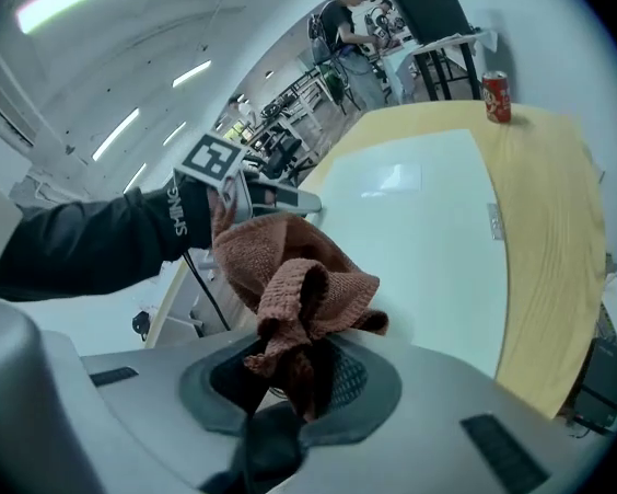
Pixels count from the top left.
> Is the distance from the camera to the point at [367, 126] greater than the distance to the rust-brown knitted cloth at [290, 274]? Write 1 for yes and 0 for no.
1
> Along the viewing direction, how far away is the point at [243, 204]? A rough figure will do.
16cm or so.
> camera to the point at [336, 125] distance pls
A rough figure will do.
I'd estimate 251cm.
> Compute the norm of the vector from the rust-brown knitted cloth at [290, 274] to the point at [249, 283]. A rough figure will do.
About 3cm, straight-line.
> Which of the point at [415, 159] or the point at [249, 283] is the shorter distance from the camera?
Looks like the point at [249, 283].
